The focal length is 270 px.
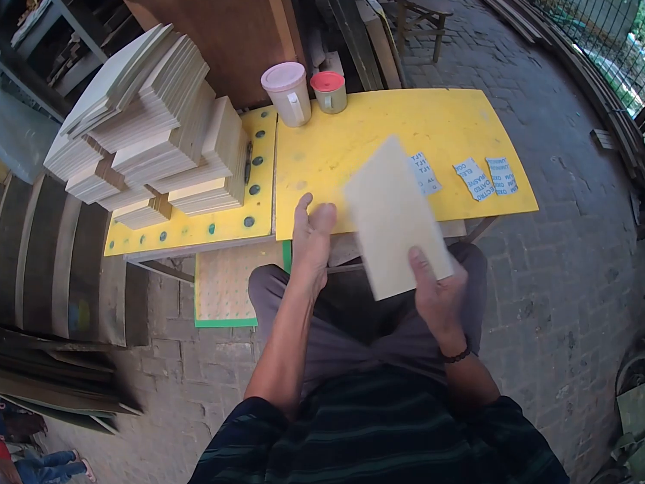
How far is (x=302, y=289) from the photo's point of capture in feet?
1.183

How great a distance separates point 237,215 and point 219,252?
1.430ft

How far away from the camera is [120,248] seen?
61.1 centimetres

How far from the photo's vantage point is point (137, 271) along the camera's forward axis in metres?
1.048

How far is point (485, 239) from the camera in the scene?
100.6 centimetres

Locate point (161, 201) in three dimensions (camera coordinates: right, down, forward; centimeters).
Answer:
(-40.6, -10.1, 57.4)

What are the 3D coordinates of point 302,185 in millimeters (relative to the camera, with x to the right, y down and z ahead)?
(-44, -123, 562)

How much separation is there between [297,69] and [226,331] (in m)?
1.027

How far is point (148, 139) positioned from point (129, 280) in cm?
101.7

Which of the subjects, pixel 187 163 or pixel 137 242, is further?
pixel 137 242

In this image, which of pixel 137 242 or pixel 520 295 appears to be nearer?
pixel 137 242

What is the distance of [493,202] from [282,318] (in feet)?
1.580

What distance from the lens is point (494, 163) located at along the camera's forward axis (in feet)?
1.641

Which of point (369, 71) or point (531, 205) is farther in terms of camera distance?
point (369, 71)

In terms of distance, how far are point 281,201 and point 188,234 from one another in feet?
0.811

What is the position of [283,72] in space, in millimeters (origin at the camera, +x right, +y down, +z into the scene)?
(-85, -371, 491)

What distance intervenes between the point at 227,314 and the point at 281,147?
597mm

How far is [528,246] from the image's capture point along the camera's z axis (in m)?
0.940

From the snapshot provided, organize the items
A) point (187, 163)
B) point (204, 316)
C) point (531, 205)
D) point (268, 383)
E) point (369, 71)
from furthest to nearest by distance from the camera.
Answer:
point (204, 316), point (369, 71), point (531, 205), point (187, 163), point (268, 383)

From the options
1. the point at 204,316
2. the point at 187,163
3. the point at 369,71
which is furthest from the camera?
the point at 204,316

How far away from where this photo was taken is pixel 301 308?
0.363 metres

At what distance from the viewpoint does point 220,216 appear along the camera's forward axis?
1.894 feet

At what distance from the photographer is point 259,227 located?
552 millimetres
